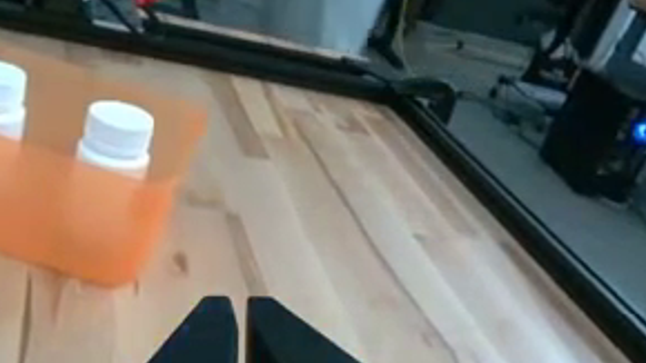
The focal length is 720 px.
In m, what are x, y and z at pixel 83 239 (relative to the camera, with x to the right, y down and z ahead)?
(-0.120, 0.029, 0.350)

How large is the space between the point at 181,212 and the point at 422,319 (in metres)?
0.158

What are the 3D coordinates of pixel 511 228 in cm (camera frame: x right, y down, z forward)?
(14.1, 3.7, 59.8)

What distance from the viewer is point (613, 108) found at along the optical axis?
11.137 feet

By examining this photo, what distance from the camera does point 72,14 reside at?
0.690 m

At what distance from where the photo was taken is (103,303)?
1.133ft

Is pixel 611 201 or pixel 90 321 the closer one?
pixel 90 321

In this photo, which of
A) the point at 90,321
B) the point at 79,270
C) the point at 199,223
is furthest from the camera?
the point at 199,223

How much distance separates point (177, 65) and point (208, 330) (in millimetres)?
655

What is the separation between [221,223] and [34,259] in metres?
0.134

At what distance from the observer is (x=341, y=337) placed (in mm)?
391

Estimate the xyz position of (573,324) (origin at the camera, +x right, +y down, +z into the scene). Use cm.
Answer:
(15.5, 9.1, 49.4)

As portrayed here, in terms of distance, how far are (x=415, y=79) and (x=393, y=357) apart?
48.0 centimetres

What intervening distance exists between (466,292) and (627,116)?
3.085 metres

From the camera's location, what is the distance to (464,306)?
467 millimetres

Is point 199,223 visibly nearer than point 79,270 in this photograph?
No

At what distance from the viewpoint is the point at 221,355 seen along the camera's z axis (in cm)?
8.2

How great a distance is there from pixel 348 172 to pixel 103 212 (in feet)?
0.959

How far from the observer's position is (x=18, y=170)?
13.12 inches

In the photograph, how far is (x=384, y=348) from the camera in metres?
0.395

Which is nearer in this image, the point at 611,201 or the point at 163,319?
the point at 163,319

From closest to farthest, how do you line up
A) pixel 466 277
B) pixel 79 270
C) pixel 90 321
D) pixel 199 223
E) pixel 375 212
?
pixel 90 321 → pixel 79 270 → pixel 199 223 → pixel 466 277 → pixel 375 212

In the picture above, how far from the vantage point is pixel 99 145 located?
36.7 centimetres
